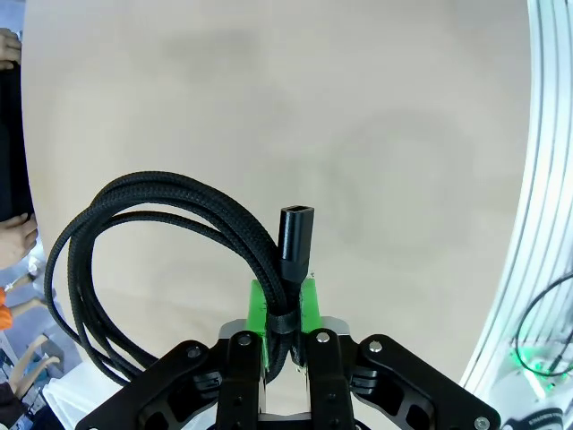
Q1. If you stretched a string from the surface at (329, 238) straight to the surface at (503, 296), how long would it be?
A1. Somewhere around 36.1 centimeters.

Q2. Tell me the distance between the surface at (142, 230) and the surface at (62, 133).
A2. Close to 16.6 centimeters.

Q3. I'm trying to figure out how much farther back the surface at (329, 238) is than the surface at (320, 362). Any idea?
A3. It's 21.0 centimeters farther away.

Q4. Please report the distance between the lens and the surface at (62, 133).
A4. Somewhere near 32.4 centimeters.

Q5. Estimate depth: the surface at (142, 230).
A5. 34.3 centimeters.

